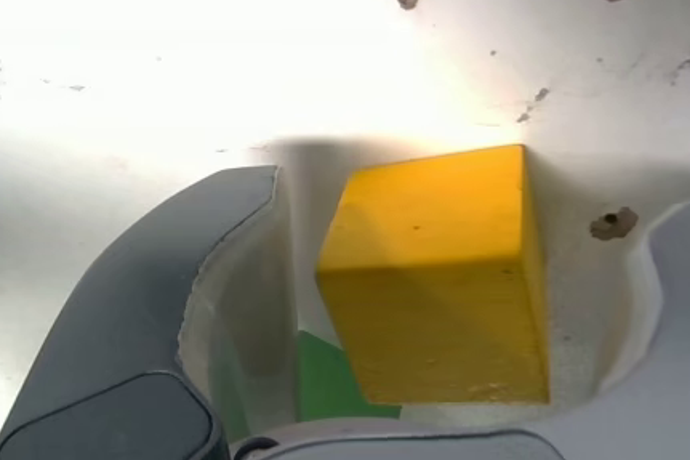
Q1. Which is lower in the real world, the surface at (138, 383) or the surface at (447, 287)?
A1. surface at (447, 287)

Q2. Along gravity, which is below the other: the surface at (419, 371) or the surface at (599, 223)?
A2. surface at (599, 223)

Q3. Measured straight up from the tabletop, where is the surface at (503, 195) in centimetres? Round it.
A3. 2

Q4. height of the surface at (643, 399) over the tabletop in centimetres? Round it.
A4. 8

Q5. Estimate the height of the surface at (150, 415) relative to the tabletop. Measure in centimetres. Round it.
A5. 9

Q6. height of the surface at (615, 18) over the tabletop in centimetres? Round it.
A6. 0

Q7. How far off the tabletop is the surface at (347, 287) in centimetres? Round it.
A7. 4

